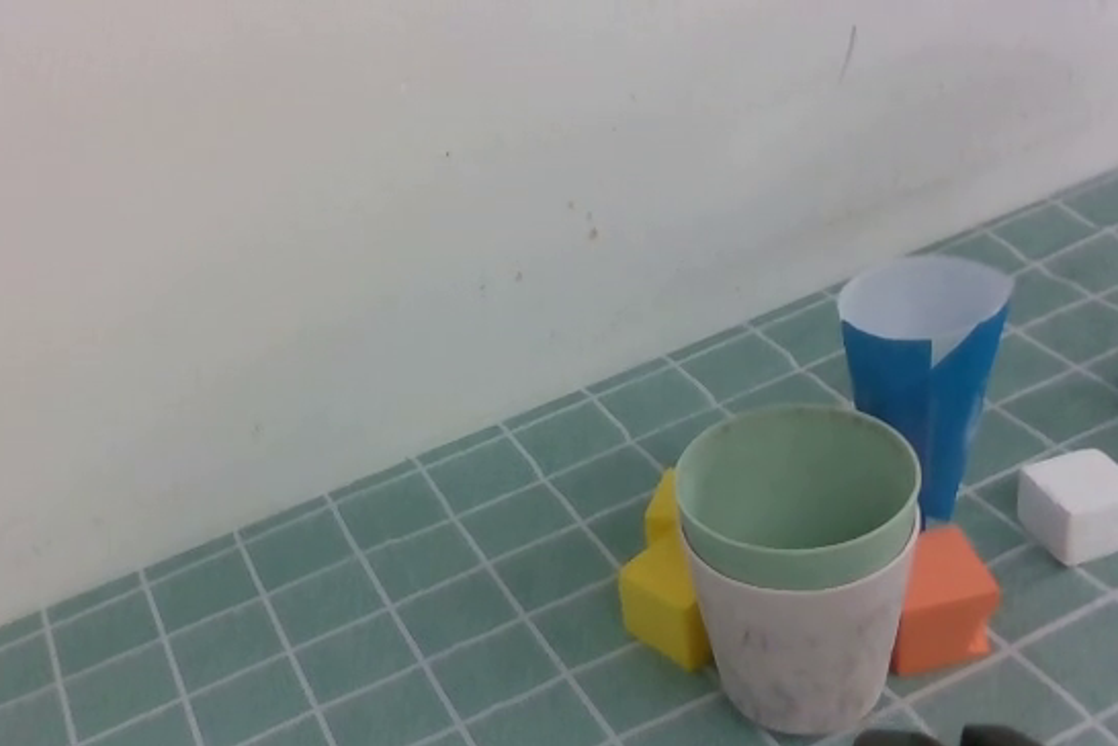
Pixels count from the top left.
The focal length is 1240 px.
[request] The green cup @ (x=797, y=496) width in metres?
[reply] The true width of the green cup @ (x=797, y=496) is 0.08 m.
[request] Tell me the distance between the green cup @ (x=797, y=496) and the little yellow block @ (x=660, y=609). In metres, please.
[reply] Taking depth into account, the green cup @ (x=797, y=496) and the little yellow block @ (x=660, y=609) are 0.07 m apart.
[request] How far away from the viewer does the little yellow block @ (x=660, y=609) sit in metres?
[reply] The estimated depth of the little yellow block @ (x=660, y=609) from the camera is 0.50 m.
